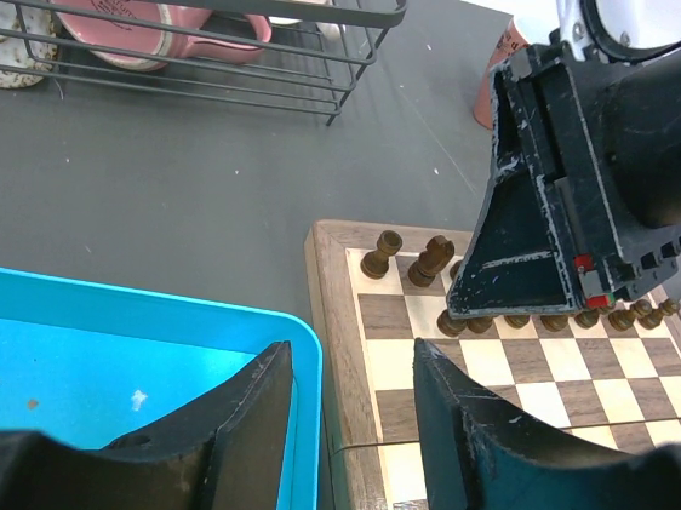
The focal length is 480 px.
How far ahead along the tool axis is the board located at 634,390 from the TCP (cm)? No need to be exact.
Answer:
7 centimetres along the approach axis.
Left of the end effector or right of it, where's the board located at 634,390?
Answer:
Confirmed: right.
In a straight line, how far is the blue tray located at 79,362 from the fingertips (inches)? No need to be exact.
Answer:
My estimate: 6 inches.
